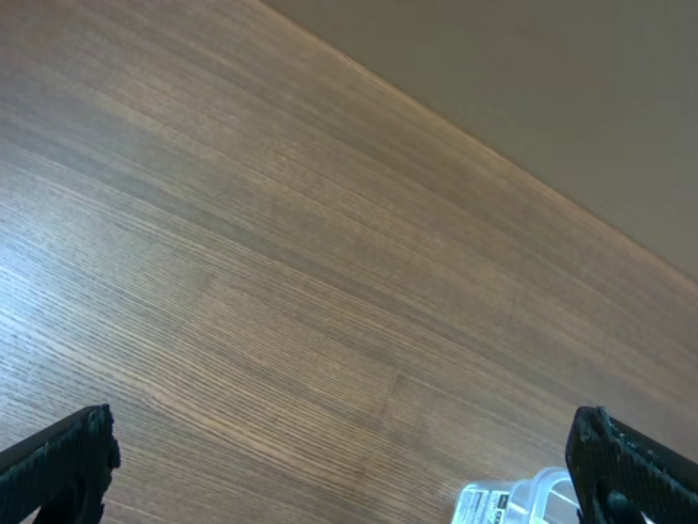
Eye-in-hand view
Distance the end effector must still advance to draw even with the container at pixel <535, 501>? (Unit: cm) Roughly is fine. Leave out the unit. 12
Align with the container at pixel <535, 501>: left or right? right
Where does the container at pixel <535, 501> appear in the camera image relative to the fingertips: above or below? below
